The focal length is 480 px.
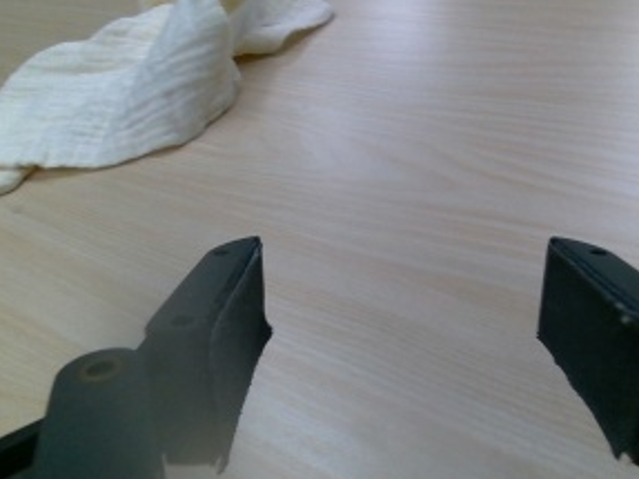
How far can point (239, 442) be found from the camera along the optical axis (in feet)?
0.491

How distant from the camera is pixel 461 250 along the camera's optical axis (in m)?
0.186

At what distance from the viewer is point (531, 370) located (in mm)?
146

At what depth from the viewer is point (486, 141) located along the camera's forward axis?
231mm

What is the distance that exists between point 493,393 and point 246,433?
77mm

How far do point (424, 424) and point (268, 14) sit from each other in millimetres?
317

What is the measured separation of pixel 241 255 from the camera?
93mm

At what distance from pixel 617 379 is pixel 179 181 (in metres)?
0.222

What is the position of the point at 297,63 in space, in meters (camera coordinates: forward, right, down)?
(0.326, -0.014, -0.118)

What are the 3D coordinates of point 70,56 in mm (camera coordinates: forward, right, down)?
(377, -186, -137)

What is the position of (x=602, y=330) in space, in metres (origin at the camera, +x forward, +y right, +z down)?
(0.073, 0.045, 0.015)

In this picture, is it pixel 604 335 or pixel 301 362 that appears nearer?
pixel 604 335

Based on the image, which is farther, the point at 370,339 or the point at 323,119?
the point at 323,119

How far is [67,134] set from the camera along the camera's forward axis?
0.308 metres

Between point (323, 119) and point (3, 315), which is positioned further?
point (323, 119)

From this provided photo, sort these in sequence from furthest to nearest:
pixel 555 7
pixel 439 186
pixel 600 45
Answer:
1. pixel 555 7
2. pixel 600 45
3. pixel 439 186

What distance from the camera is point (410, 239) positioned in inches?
7.68

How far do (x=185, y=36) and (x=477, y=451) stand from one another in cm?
25.7

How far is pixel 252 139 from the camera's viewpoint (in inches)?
10.58

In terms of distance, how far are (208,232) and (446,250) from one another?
0.344 feet

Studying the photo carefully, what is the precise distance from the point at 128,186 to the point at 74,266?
54 millimetres

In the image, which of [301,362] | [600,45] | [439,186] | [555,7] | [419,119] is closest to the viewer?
[301,362]

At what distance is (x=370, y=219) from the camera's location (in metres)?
0.207
